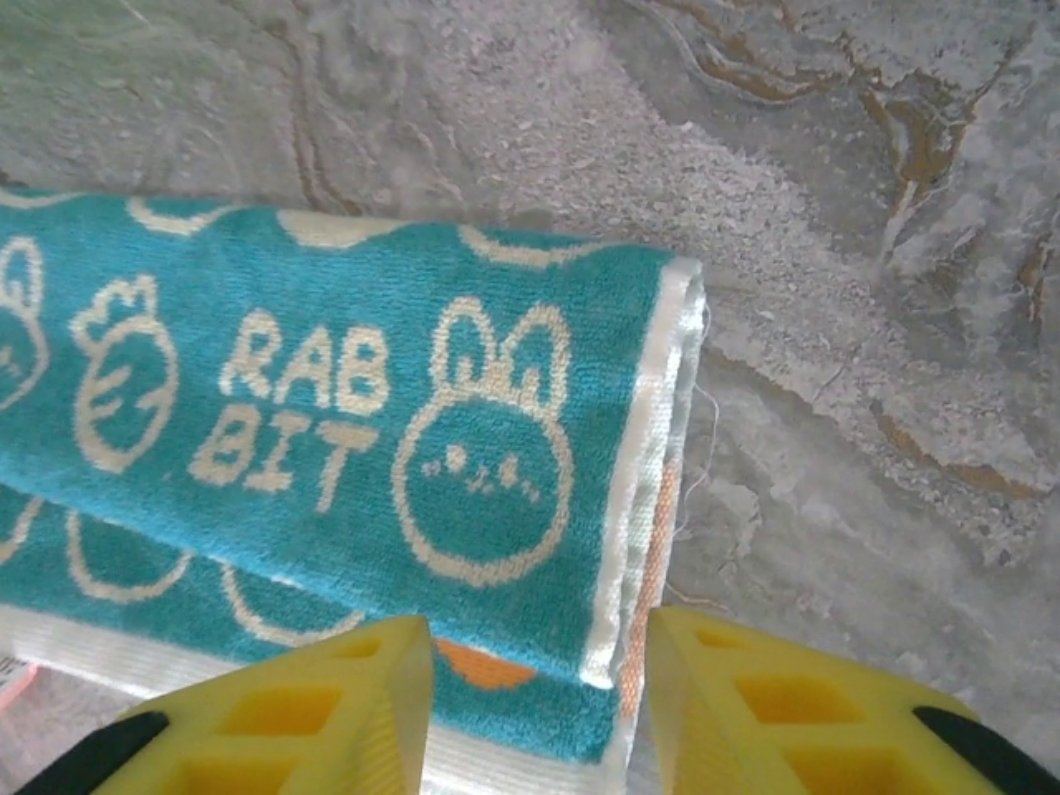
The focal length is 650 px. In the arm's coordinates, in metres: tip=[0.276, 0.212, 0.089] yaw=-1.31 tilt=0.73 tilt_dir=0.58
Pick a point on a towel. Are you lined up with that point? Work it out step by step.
Towel: pixel (292, 426)
Spot straight below the gripper: (603, 613)
Error right in the picture ≈ -0.082 m
Error up in the picture ≈ 0.048 m
Picture right, in the arm's axes = (cos(yaw), sin(yaw)) = (cos(-1.31), sin(-1.31)) = (0.258, -0.966)
Picture up, in the arm's axes = (-sin(yaw), cos(yaw)) = (0.966, 0.258)
Move = error right × picture right + error up × picture up = -0.082 × (0.258, -0.966) + 0.048 × (0.966, 0.258) = (0.025, 0.092) m
Goal = tip + move = (0.276, 0.212) + (0.025, 0.092) = (0.301, 0.304) m
Length of the move = √(0.025² + 0.092²) = 0.095 m
Lined up (within 0.02 m)? 0.095 ≥ 0.02, so no
